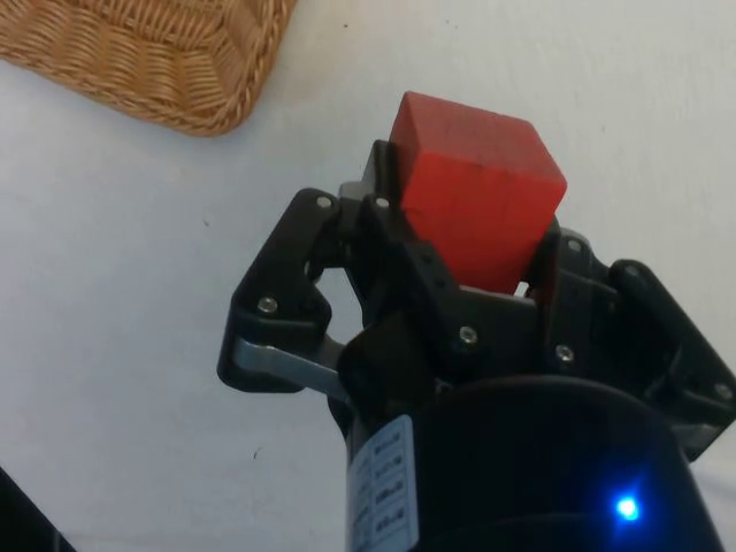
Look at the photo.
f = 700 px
Q: Camera-to-red cube at <477, 188> range? Answer in centimetres. Roughly is fine.
A: That's 19 centimetres.
Q: What distance separates the surface at <288, 449> from the red cube at <477, 188>? Answer in centimetres. Roughly is fine.
A: That's roughly 53 centimetres.
Q: depth from camera for the surface at <130, 444>
Answer in centimetres. Roughly is fine.
A: I'd say 66 centimetres.
Q: Depth to the surface at <657, 78>, please. Answer in centimetres. Roughly is fine.
A: I'd say 49 centimetres.
